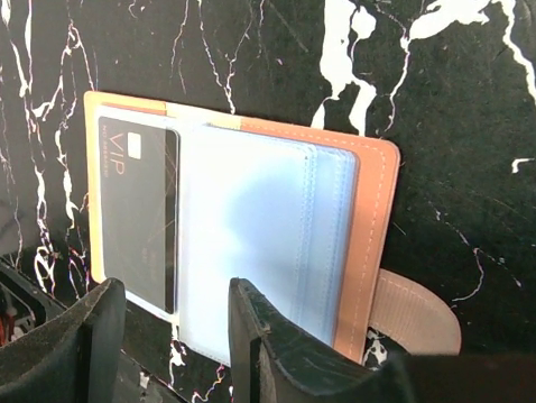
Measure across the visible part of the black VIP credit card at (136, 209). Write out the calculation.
True size ≈ 8.5 cm
Edge pixels: (135, 295), (138, 124)
Size in the image = √((138 - 135)² + (295 - 124)²) = 171 px
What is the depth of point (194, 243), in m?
0.199
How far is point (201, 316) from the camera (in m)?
0.206
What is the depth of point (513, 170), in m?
0.124
